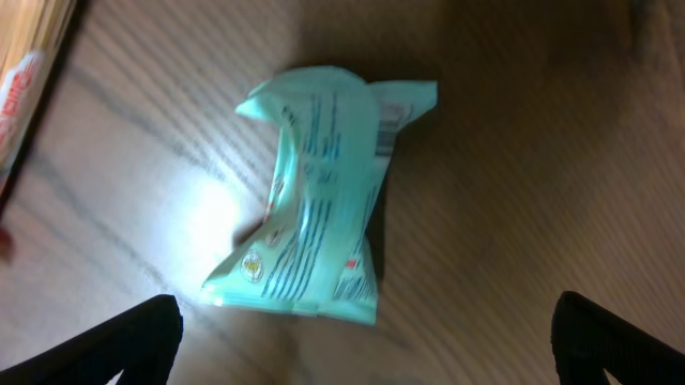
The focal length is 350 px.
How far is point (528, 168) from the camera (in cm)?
17.7
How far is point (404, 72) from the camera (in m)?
0.158
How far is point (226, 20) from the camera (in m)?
0.148
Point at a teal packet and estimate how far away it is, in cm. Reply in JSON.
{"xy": [298, 271], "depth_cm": 14.0}
